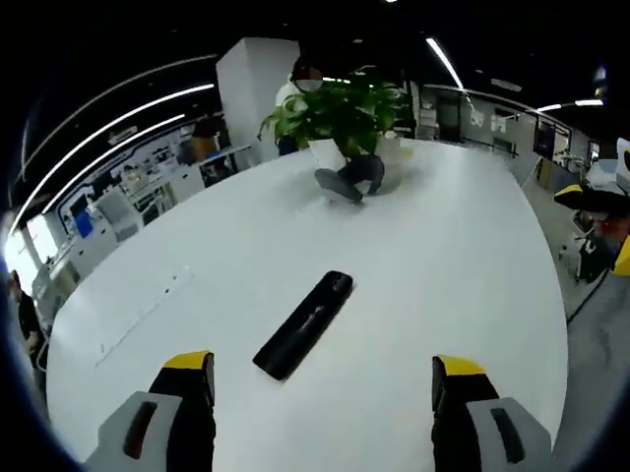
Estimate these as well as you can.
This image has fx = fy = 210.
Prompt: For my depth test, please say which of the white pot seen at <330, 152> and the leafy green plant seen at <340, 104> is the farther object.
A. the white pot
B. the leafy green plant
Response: A. the white pot

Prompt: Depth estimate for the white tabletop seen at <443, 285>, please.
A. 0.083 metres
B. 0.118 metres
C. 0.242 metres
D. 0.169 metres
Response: C. 0.242 metres

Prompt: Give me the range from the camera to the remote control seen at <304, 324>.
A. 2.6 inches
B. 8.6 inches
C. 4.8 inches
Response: B. 8.6 inches

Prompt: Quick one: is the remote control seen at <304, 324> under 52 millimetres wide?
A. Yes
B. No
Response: A. Yes

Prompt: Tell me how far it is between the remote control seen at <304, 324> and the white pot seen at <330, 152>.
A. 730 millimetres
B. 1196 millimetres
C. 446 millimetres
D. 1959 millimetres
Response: C. 446 millimetres

